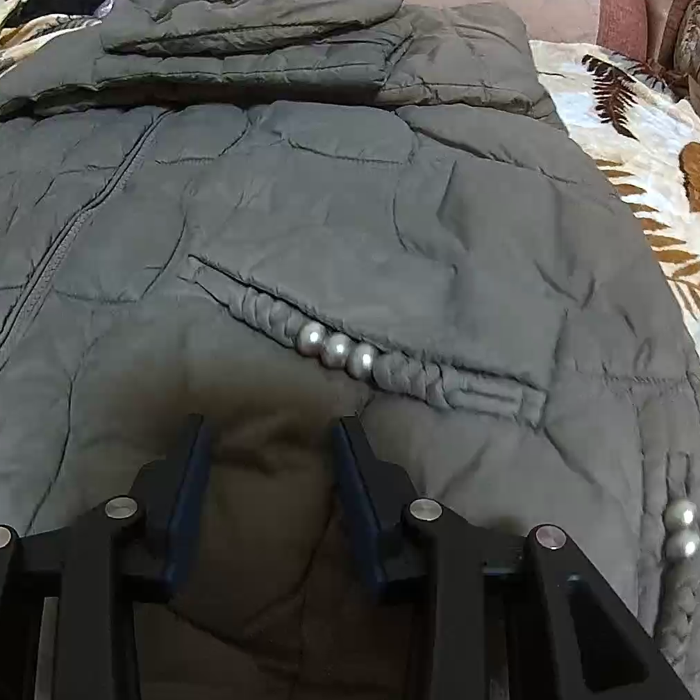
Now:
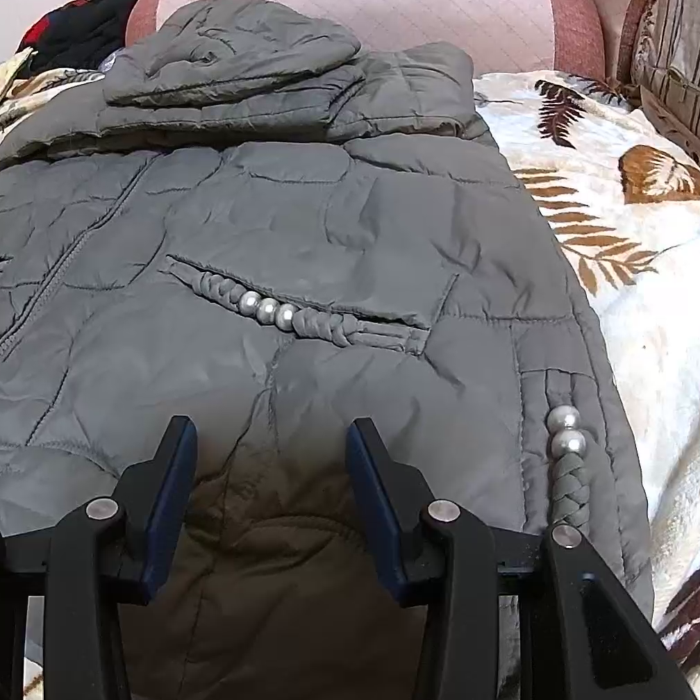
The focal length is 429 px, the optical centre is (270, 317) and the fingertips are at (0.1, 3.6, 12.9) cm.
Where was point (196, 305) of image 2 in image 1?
[237, 337]
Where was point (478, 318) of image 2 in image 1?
[597, 377]
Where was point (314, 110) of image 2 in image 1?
[367, 68]
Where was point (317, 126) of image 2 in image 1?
[369, 87]
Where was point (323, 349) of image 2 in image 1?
[419, 414]
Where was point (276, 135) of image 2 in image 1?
[316, 94]
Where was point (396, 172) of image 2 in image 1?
[477, 158]
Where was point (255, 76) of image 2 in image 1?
[292, 23]
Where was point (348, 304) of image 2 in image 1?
[446, 350]
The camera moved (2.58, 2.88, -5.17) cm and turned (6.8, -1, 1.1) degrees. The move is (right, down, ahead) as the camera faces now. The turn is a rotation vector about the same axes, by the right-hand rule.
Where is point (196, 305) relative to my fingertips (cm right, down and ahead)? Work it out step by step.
Match in image 1: (237, 337)
Lens distortion: small
Without the rotation = (237, 337) rotated by (-6.8, 1, -1.1) degrees = (245, 389)
Shift in y = 389 − 305 = 84 px
Pixels from centre = 389 − 317 = 72 px
Depth = (focal length × move down − pixels from centre × move ahead) ÷ shift = (429 × 2.88 − 72 × (-5.17)) ÷ 84 = (1235.52 − (-372.24)) ÷ 84 = 1607.76 ÷ 84 = 19.1 cm
Right of the camera = (x − centre x) × depth ÷ focal length = (196 − 270) × 19.1 ÷ 429 = -3.3 cm
Down from the camera = (y − centre y) × depth ÷ focal length = (305 − 317) × 19.1 ÷ 429 = -0.5 cm
From the fingertips = (right, down, depth) − fingertips = (-3.3, -0.5, 19.1) − (0.1, 3.6, 12.9) = (-3.4, -4.1, 6.2) cm
Would the fingertips close on that exact spot? no
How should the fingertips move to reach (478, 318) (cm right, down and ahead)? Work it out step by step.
Match in image 1: (597, 377)
Lens distortion: too large to triangulate
Estimated depth ≈ 15.2 cm
Right of the camera ≈ 8.0 cm
Down from the camera ≈ 0.0 cm
From the fingertips = (right, down, depth) − fingertips = (8.0, 0.0, 15.2) − (0.1, 3.6, 12.9) = (7.9, -3.6, 2.3) cm
Would the fingertips close on that exact spot? no
